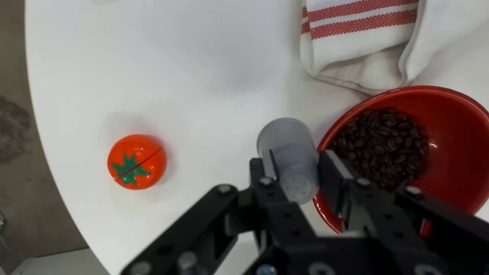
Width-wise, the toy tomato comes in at 5.7 centimeters.
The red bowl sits 24.8 centimeters from the camera.
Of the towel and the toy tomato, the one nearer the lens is the towel.
